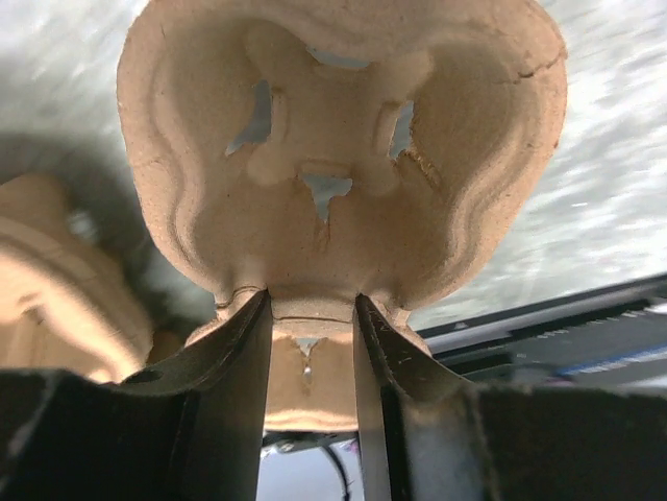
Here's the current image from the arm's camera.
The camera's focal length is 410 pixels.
In this image, is point (502, 143) over 20 centimeters away from the camera?
No
Need depth of the brown pulp cup carrier at pixel (344, 157) from the camera. Use a full sentence.
The distance from the camera to the brown pulp cup carrier at pixel (344, 157) comes out to 14.5 centimeters.
Length of the straight line joining the brown pulp cup carrier at pixel (344, 157) and point (502, 143)? Use a full sentence.
Going straight from the brown pulp cup carrier at pixel (344, 157) to point (502, 143) covers 5.9 centimeters.
Checking: how far is point (451, 169) from my camera right now? Tell me briefly.
The range from the camera to point (451, 169) is 11.6 centimeters.
Depth estimate for point (631, 317), please. Tell me briefly.
Point (631, 317) lies at roughly 29.9 centimeters from the camera.
what depth is point (478, 284) at
Tell me briefly.
Point (478, 284) sits 24.8 centimeters from the camera.
Between point (451, 169) and point (639, 77), how far is it? Tell me briefly.
Between point (639, 77) and point (451, 169), the distance is 11.9 centimeters.
Point (419, 280) is less than 20 centimeters from camera, true?
Yes
